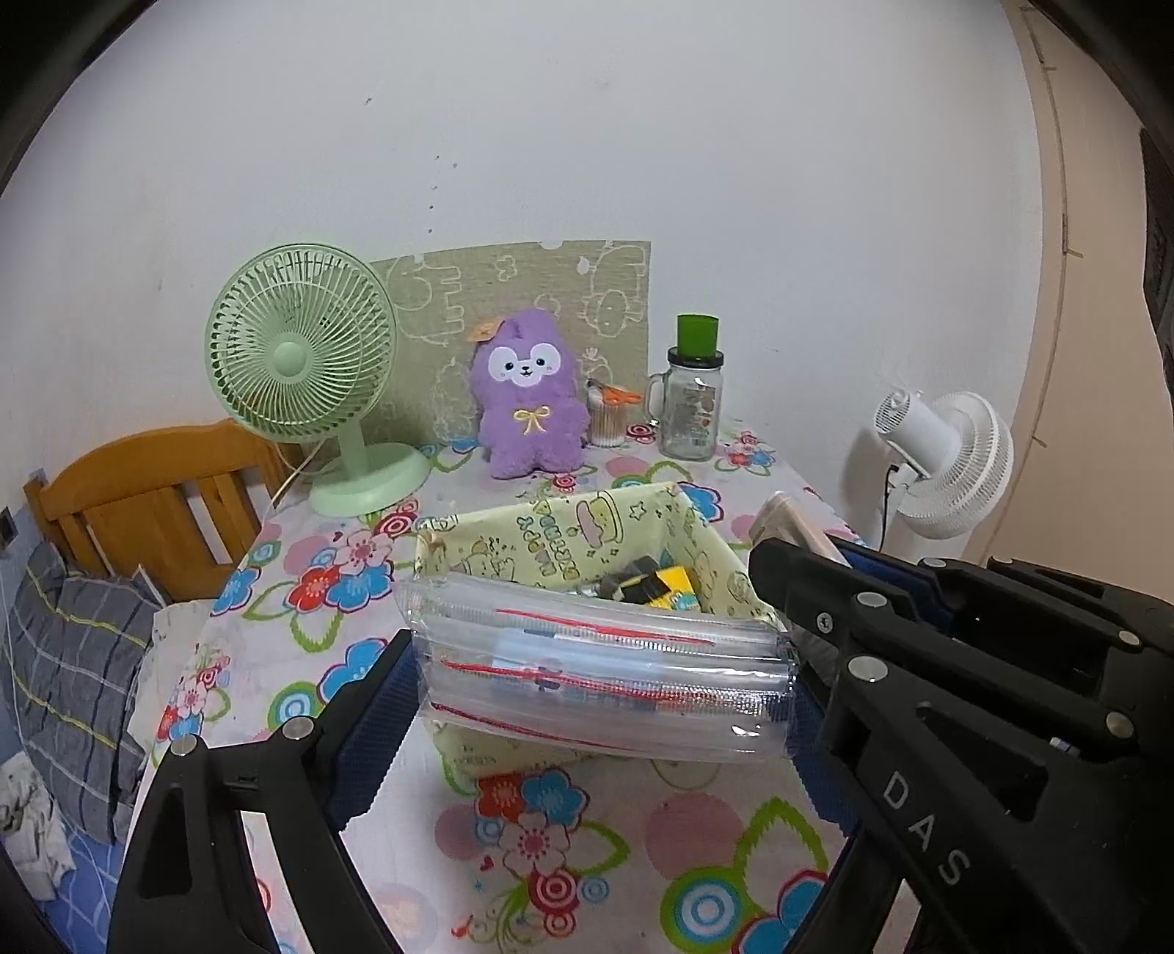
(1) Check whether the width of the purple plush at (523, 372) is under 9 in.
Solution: yes
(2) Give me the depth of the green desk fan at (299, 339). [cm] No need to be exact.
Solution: The depth is 34 cm.
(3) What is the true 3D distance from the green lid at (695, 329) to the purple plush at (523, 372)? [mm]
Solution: About 216 mm.
